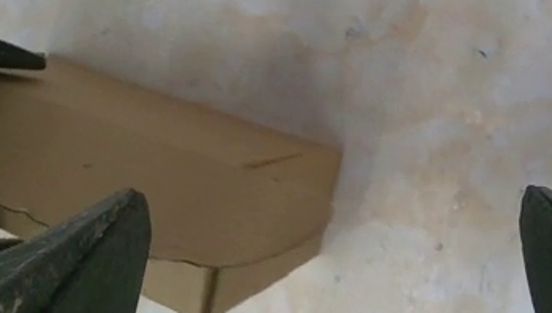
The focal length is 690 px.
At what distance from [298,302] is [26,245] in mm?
229

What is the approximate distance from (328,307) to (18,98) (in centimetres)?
16.0

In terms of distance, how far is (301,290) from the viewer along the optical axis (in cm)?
32.4

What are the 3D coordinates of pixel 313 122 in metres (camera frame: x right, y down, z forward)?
(0.018, -0.016, 0.316)

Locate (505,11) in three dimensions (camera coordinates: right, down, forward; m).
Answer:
(0.096, -0.061, 0.275)

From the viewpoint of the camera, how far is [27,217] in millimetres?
204

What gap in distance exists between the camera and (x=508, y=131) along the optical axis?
277 millimetres

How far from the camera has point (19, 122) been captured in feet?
0.811

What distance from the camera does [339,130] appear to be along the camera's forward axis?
311 mm

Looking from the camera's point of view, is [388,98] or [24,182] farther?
[388,98]

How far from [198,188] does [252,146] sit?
6.0 cm

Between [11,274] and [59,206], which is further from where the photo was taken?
[59,206]

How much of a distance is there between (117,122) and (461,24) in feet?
0.477

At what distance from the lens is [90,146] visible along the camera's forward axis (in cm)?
23.4

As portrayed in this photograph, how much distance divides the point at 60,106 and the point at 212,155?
0.208 ft

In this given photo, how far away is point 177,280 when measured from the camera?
0.236 m

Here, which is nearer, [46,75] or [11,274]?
[11,274]

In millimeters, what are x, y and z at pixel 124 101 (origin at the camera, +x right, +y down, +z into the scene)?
(-63, -24, 296)

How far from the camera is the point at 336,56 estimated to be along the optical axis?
310 millimetres

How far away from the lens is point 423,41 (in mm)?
291

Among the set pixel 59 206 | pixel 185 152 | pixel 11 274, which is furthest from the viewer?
pixel 185 152

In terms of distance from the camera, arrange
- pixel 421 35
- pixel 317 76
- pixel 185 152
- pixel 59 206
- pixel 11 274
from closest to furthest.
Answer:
pixel 11 274, pixel 59 206, pixel 185 152, pixel 421 35, pixel 317 76

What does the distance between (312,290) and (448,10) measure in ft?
0.463
